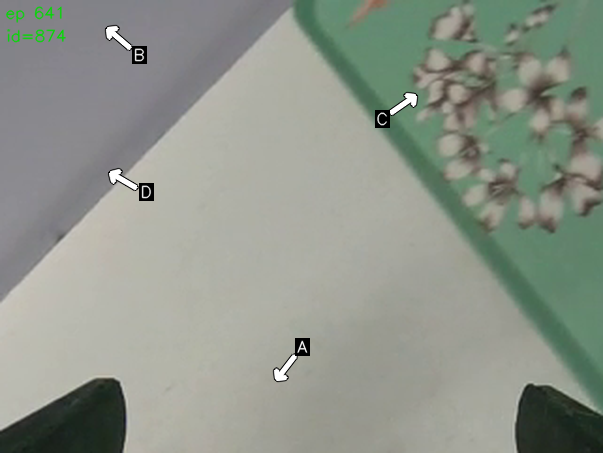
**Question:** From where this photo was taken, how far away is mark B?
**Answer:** 57.4 cm

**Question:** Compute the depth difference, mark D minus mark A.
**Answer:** 17.8 cm

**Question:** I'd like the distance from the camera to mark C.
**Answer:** 49.9 cm

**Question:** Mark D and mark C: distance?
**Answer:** 30.7 cm

